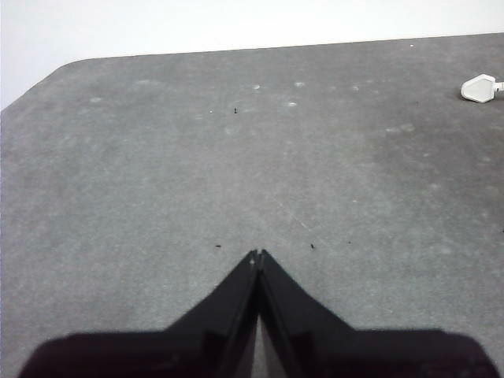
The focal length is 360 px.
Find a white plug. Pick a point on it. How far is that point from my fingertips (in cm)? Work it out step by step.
Where the fingertips would meet: pixel (257, 261), depth: about 13.3 cm
White plug: pixel (480, 90), depth: about 43.9 cm
Ahead = object depth - fingertip depth = 43.9 - 13.3 = 30.6 cm
Right of the fingertips: about 27.2 cm
Down from the fingertips: about -14.8 cm
Straight-line distance = sqrt(ahead^2 + right^2 + down^2) = sqrt(30.6^2 + 27.2^2 + (-14.8)^2) = 43.5 cm
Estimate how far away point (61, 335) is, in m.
0.220
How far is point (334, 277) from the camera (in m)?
0.241
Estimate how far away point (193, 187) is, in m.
0.337
